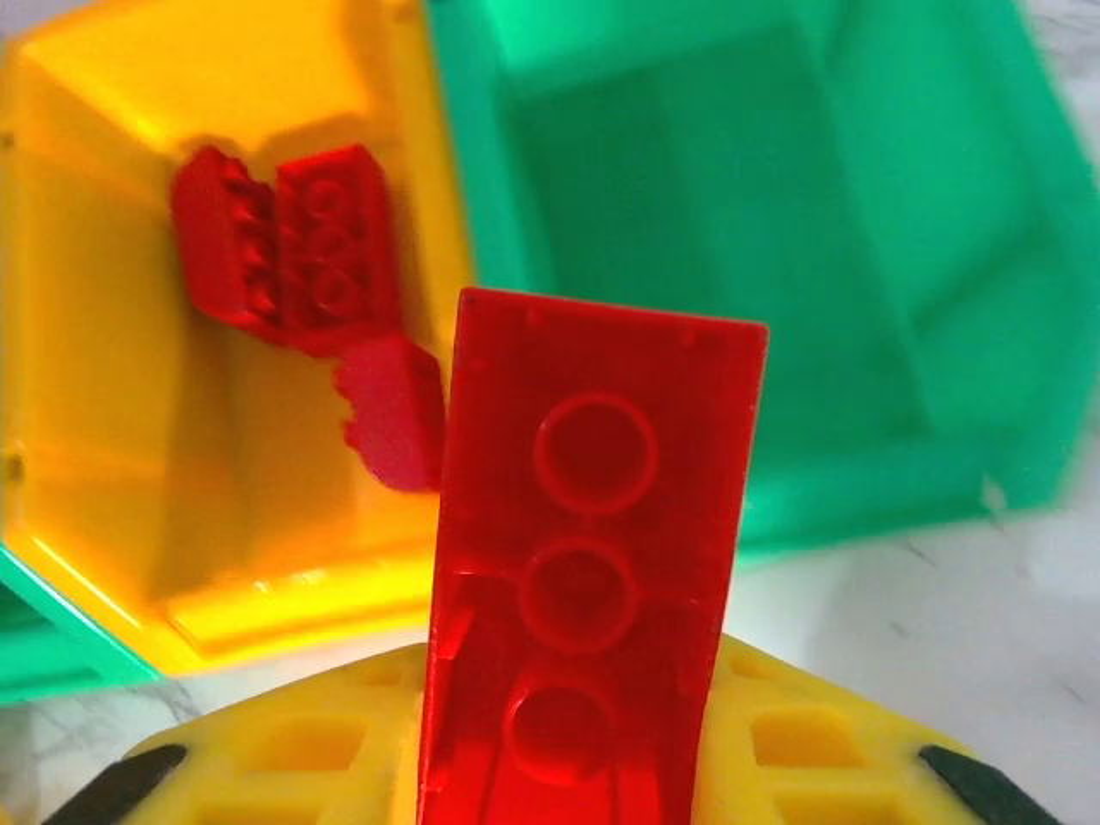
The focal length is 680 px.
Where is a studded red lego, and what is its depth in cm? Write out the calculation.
Position in the image: (602, 421)
Opposite edges: (437, 555), (726, 591)
Size in the image = √((726 − 437)² + (591 − 555)²) = 291 px
Actual size ≈ 3.0 cm
Distance from the camera = focal length × actual size ÷ size in the image = 680 × 3.0 ÷ 291 = 7.0 cm
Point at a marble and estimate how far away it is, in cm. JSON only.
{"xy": [959, 626], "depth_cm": 18.6}
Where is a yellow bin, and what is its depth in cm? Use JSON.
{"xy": [189, 497], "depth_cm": 20.3}
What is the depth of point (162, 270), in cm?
21.2
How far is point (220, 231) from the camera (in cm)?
21.0
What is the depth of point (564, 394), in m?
0.069
